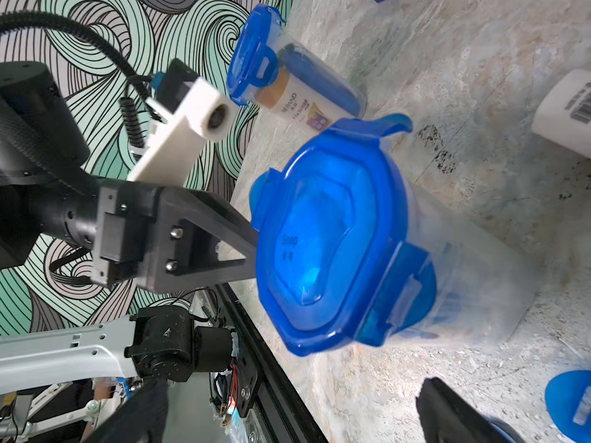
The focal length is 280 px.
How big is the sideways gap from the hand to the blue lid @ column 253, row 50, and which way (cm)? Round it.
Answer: 3 cm left to line up with the blue lid @ column 253, row 50.
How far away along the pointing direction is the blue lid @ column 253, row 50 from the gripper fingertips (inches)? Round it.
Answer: That'd be 9 in.
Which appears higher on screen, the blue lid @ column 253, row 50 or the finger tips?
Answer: In the picture, the blue lid @ column 253, row 50 appears higher than the finger tips.
